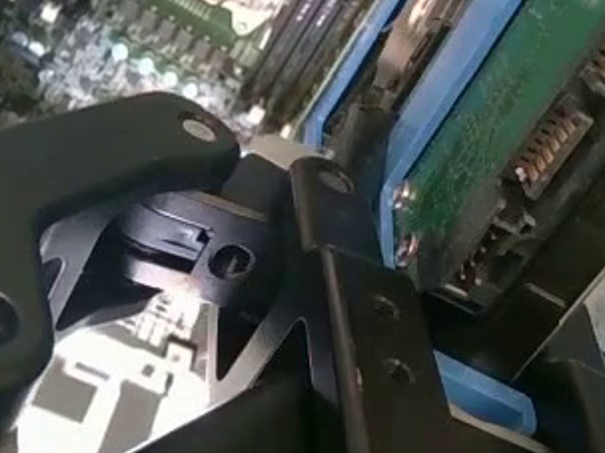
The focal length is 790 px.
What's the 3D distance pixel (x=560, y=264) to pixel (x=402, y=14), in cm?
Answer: About 8.7 centimetres apart.
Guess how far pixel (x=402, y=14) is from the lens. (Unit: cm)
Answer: 17.2 centimetres, roughly.
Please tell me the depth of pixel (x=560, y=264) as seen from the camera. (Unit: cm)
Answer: I'd estimate 10.4 centimetres.
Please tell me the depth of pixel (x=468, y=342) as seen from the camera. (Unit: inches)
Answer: The camera is 4.4 inches from pixel (x=468, y=342).
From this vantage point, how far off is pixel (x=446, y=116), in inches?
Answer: 5.0 inches.
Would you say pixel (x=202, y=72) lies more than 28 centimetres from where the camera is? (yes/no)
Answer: Yes.
